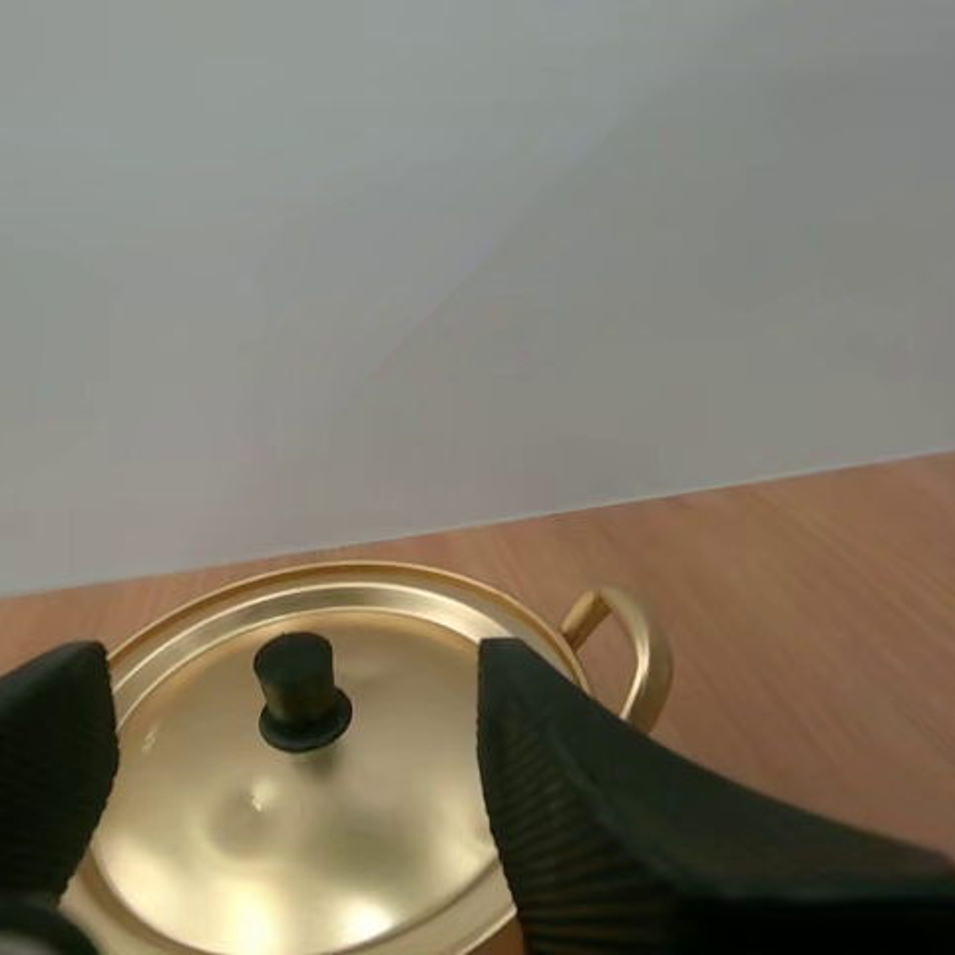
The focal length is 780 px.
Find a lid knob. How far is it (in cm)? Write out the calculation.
Location: (305, 717)
Opposite edges: (297, 632), (308, 749)
Apparent size = √((308 − 297)² + (749 − 632)²) = 118 px
Real size ≈ 3.2 cm
Depth = focal length × real size / apparent size = 780 × 3.2 / 118 = 21.2 cm
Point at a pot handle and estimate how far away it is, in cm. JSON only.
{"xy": [605, 601], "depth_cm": 23.9}
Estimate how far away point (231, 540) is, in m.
0.447
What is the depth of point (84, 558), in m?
0.445
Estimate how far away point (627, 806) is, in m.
0.065
